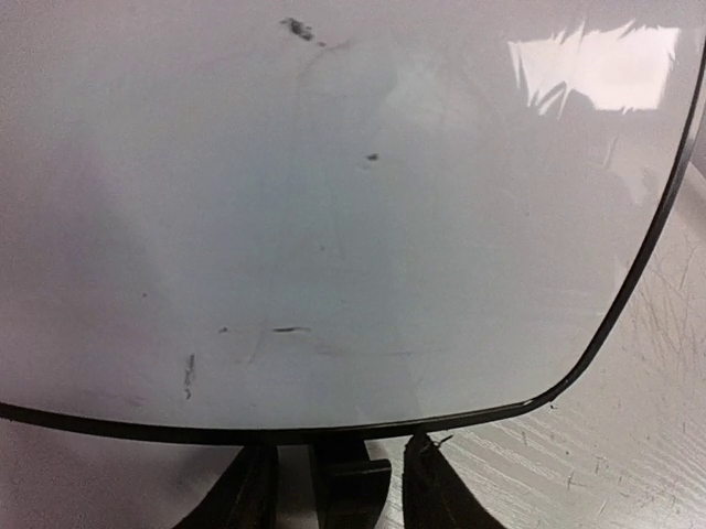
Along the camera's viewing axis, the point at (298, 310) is 8.1 cm out.
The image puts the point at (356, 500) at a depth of 8.3 cm.
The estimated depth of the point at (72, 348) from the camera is 7.5 cm.
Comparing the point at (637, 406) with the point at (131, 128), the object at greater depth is the point at (637, 406).
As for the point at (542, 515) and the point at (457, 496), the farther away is the point at (542, 515).
